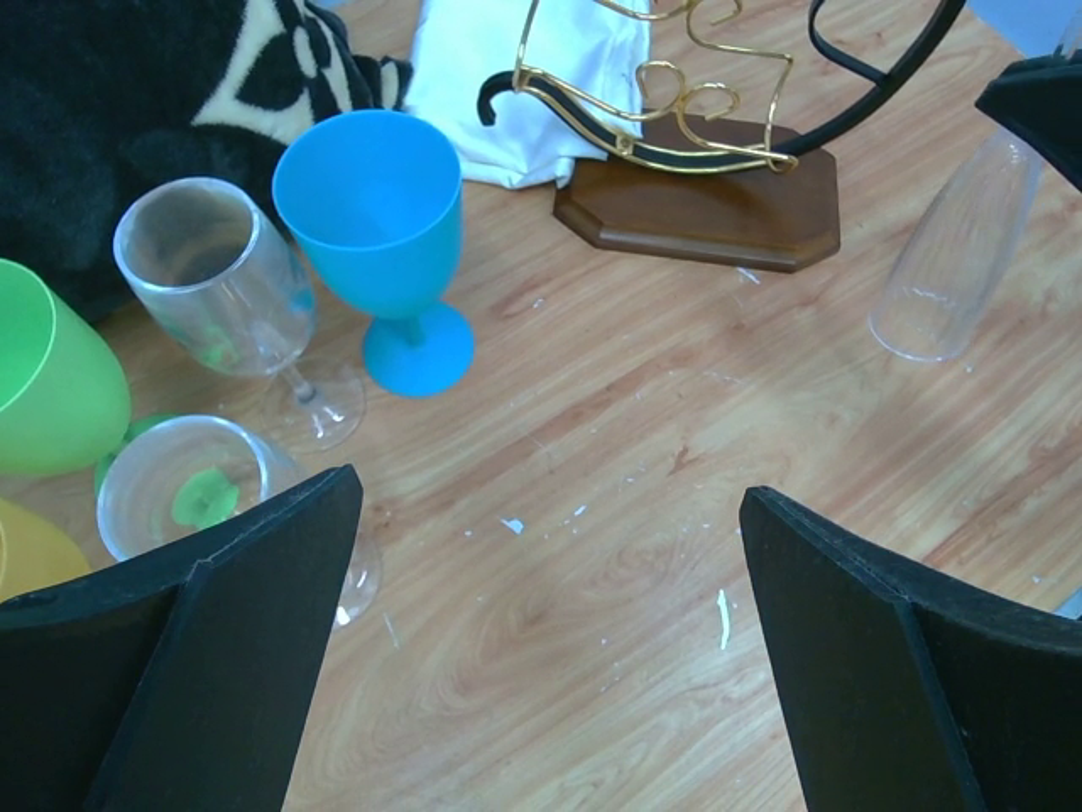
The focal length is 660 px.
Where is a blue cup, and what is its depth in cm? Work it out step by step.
Pixel: (366, 186)
Opposite edges: (328, 287), (462, 211)
Span in the image = sqrt((462 - 328)**2 + (287 - 211)**2) = 154 px
Physical span ~ 7.4 cm
Depth = focal length * physical span / span in the image = 660 * 7.4 / 154 = 31.7 cm
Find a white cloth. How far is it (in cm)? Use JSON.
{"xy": [592, 46], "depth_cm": 53.5}
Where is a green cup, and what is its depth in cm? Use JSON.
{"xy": [65, 401], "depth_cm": 27.2}
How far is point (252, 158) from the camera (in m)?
0.367
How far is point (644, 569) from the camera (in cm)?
40.1
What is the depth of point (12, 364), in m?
0.321
